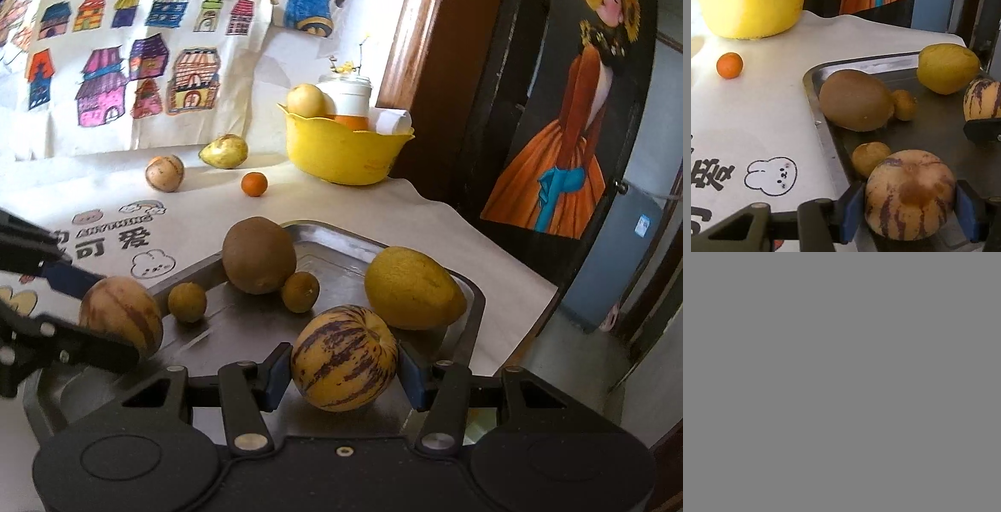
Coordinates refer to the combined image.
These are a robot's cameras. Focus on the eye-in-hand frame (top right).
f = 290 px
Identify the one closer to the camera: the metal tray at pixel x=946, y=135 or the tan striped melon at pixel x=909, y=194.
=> The tan striped melon
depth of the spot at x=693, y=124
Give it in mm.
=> 256 mm
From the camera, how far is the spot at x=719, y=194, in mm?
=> 191 mm
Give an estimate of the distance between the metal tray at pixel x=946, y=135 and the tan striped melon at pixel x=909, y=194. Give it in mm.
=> 131 mm
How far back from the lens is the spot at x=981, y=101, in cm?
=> 21.0 cm
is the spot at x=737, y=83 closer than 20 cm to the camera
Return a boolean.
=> False
